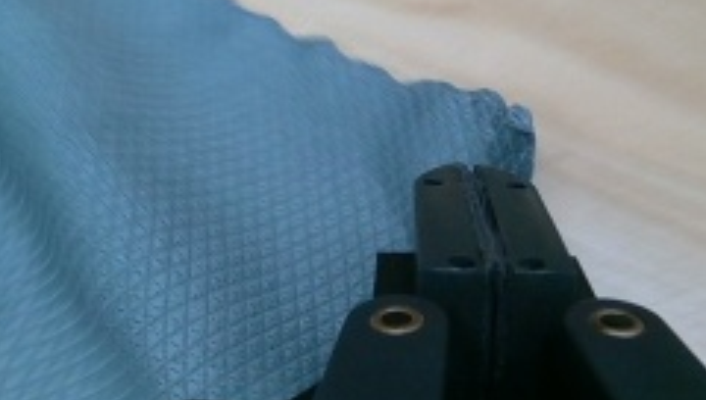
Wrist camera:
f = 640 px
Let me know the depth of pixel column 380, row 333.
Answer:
6.8 centimeters
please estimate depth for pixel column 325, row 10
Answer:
14.8 centimeters
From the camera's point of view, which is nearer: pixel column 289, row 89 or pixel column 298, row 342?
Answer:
pixel column 298, row 342
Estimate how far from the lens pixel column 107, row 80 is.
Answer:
11.6 centimeters
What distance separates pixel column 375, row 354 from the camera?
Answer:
6.4 centimeters
